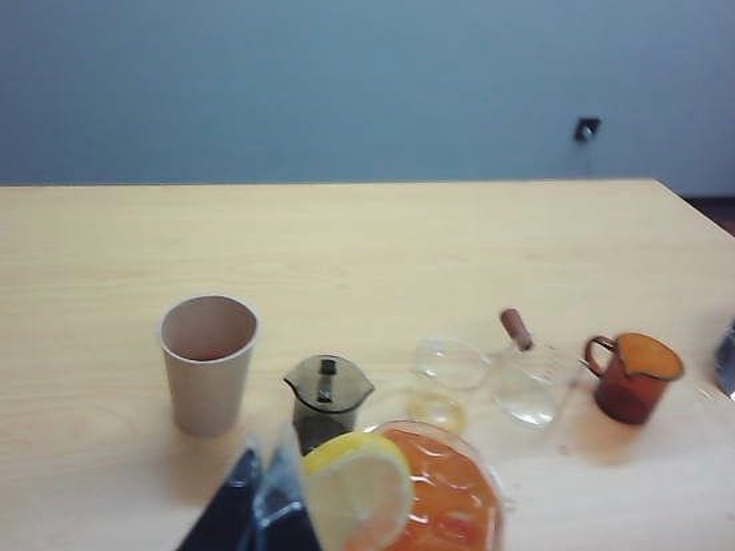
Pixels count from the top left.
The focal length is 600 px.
The side of the image the goblet must move toward to reach the paper cup is the left.
In this shot, the vertical image direction of the paper cup with respect to the goblet is up.
If the lemon slice were picked up and set down at the paper cup, it would have traveled across the image to the left.
